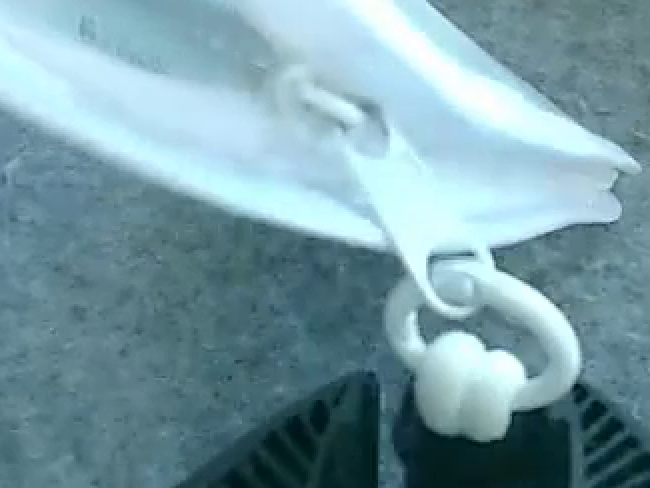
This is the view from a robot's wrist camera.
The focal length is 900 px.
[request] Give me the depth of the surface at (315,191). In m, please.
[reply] 0.131 m.
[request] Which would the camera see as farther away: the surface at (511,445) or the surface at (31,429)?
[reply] It would be the surface at (31,429).
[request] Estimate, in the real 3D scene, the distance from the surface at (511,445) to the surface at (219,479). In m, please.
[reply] That's roughly 0.038 m.
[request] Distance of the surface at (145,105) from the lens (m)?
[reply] Its depth is about 0.126 m.
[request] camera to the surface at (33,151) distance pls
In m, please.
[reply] Its depth is about 0.296 m.
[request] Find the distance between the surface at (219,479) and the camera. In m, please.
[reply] Its depth is about 0.107 m.
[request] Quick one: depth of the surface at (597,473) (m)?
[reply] 0.102 m.
